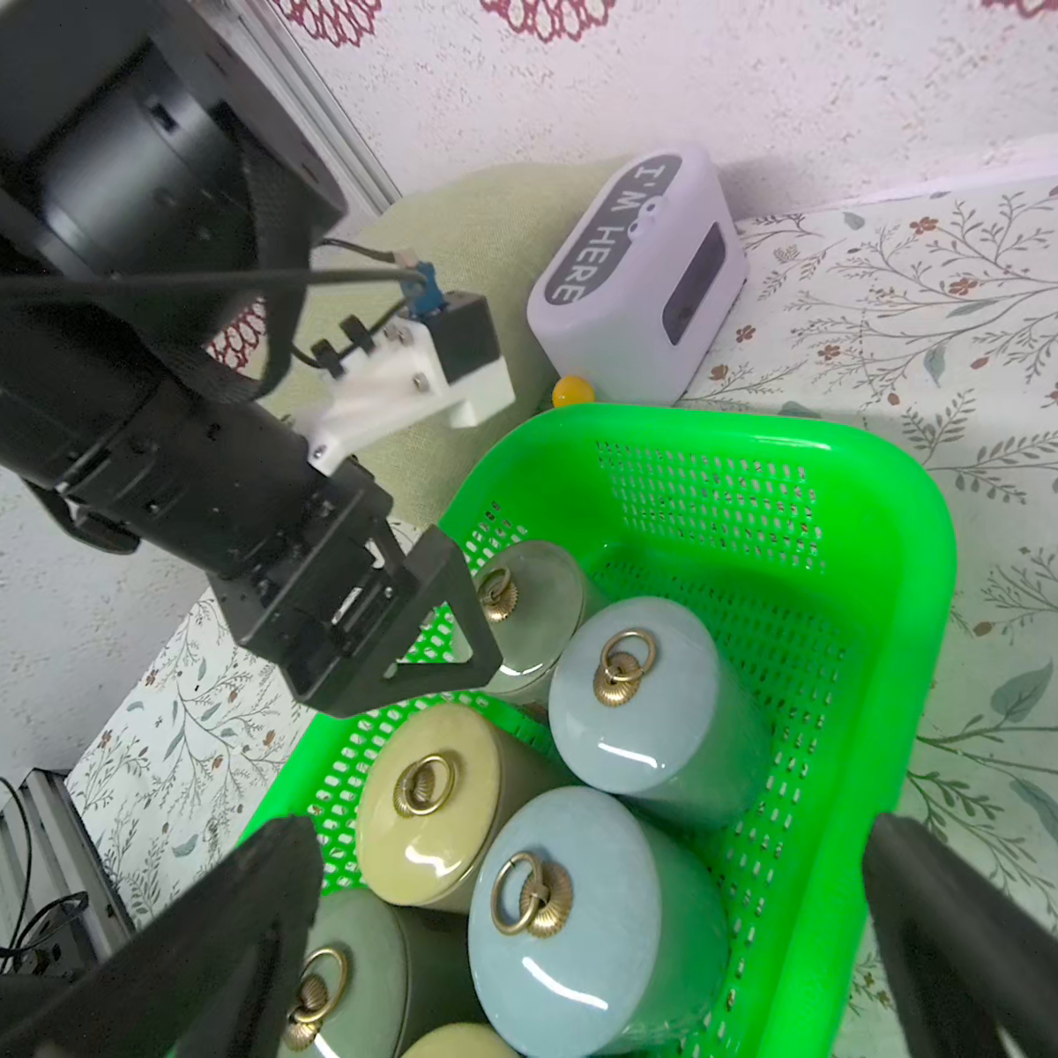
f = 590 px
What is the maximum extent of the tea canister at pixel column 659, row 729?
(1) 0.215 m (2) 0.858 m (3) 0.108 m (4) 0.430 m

(3) 0.108 m

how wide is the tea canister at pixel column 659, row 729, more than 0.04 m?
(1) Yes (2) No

(1) Yes

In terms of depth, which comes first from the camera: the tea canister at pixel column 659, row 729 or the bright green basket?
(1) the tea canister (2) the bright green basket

(1) the tea canister

